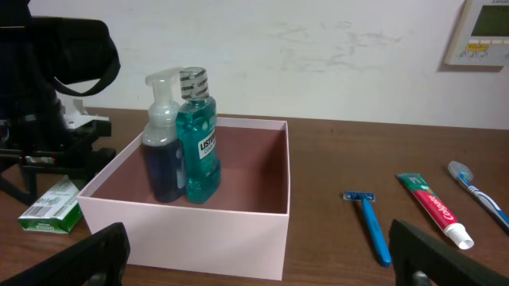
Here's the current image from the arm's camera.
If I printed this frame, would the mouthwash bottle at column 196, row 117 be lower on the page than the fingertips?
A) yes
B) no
B) no
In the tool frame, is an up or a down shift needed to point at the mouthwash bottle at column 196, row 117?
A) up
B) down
B) down
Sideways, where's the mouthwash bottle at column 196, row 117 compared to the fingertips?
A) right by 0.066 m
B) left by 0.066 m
B) left by 0.066 m
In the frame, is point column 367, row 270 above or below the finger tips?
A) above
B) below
B) below
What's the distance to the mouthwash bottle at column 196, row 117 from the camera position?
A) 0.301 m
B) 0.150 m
A) 0.301 m
